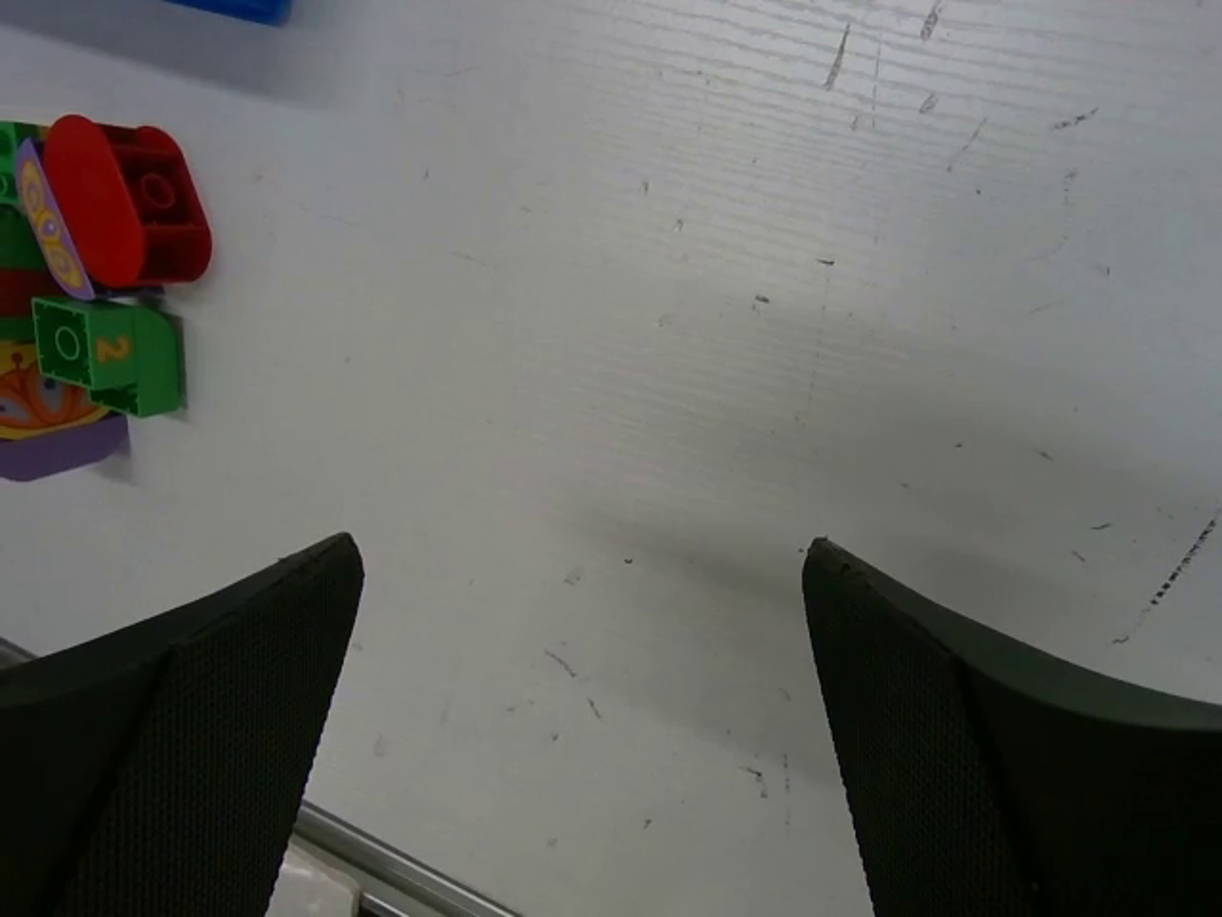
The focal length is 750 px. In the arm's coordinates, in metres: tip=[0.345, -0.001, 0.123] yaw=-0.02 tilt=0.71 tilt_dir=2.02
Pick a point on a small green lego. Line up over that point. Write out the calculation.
Small green lego: at (111, 348)
Going straight down, the gripper lands at: (714, 437)
Error right in the picture ≈ -0.239 m
Error up in the picture ≈ 0.021 m
Picture right, in the arm's axes = (cos(yaw), sin(yaw)) = (cos(-0.02), sin(-0.02)) = (1.000, -0.020)
Picture up, in the arm's axes = (-sin(yaw), cos(yaw)) = (0.020, 1.000)
Move = error right × picture right + error up × picture up = -0.239 × (1.000, -0.020) + 0.021 × (0.020, 1.000) = (-0.239, 0.026) m
Goal = tip + move = (0.345, -0.001) + (-0.239, 0.026) = (0.106, 0.025) m
Distance to move = √((-0.239)² + 0.026²) = 0.240 m
Lined up before moving (within 0.02 m)? 0.240 ≥ 0.02, so no
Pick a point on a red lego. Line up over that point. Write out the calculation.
Red lego: at (121, 180)
Going straight down, the gripper lands at: (714, 437)
Error right in the picture ≈ -0.221 m
Error up in the picture ≈ 0.085 m
Picture right, in the arm's axes = (cos(yaw), sin(yaw)) = (cos(-0.02), sin(-0.02)) = (1.000, -0.020)
Picture up, in the arm's axes = (-sin(yaw), cos(yaw)) = (0.020, 1.000)
Move = error right × picture right + error up × picture up = -0.221 × (1.000, -0.020) + 0.085 × (0.020, 1.000) = (-0.219, 0.089) m
Goal = tip + move = (0.345, -0.001) + (-0.219, 0.089) = (0.126, 0.088) m
Distance to move = √((-0.219)² + 0.089²) = 0.236 m
Lined up before moving (within 0.02 m)? 0.236 ≥ 0.02, so no
